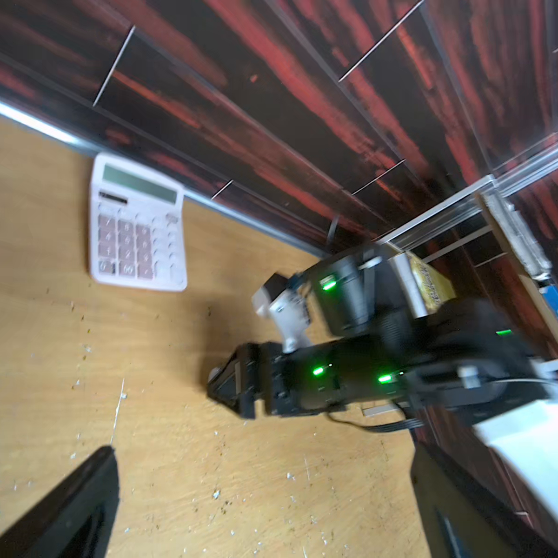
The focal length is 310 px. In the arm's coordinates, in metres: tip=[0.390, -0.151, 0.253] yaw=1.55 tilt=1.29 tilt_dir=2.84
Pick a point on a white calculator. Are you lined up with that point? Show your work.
White calculator: at (137, 227)
Going straight down, the gripper lands at: (28, 523)
Error right in the image ≈ -0.007 m (measured parallel to the ground, though from here the point appears right of the landing spot)
Error up in the image ≈ 0.275 m
Image right, in the arm's axes = (cos(yaw), sin(yaw)) = (cos(1.55), sin(1.55)) = (0.021, 1.000)
Image up, in the arm's axes = (-sin(yaw), cos(yaw)) = (-1.000, 0.021)
Move = error right · image right + error up · image up = -0.007 · (0.021, 1.000) + 0.275 · (-1.000, 0.021) = (-0.275, -0.001) m
New position = tip + move = (0.390, -0.151) + (-0.275, -0.001) = (0.115, -0.152) m
Distance to move = √((-0.275)² + (-0.001)²) = 0.275 m
Lined up (within 0.02 m)? 0.275 ≥ 0.02, so no
